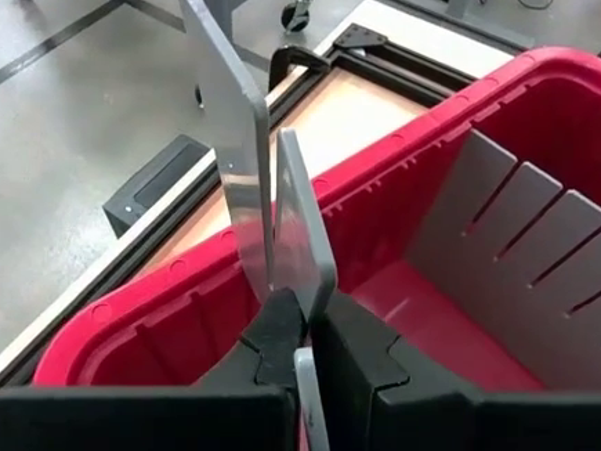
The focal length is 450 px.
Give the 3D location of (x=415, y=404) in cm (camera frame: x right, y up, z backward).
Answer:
(1.2, -2.0, -5.0)

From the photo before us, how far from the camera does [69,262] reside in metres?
1.313

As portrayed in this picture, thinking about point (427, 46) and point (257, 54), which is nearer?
point (427, 46)

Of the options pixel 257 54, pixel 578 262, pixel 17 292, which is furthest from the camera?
pixel 257 54

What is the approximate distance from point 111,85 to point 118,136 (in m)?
0.303

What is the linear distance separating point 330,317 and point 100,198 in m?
1.528

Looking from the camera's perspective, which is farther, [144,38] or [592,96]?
[144,38]

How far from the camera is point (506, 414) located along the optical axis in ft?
0.118

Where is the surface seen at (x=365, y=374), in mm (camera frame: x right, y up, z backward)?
(9, -21, -64)

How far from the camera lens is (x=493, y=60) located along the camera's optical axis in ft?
2.163

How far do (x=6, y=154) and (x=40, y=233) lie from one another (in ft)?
1.349

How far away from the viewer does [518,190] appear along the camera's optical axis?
28.0 centimetres

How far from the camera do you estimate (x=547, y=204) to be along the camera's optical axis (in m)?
0.271

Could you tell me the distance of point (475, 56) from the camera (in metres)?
0.662

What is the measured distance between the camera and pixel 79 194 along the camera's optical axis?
4.778 feet

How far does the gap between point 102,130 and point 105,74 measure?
13.34 inches

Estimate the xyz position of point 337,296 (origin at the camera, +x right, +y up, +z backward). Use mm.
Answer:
(7, -15, -93)

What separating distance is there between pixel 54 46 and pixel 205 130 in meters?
0.892

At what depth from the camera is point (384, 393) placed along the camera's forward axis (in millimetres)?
58

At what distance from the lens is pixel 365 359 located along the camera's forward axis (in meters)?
0.068

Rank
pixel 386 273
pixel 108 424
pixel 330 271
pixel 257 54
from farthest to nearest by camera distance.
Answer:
pixel 257 54 → pixel 386 273 → pixel 330 271 → pixel 108 424

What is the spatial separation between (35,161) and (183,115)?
0.556 m

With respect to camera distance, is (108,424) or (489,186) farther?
(489,186)
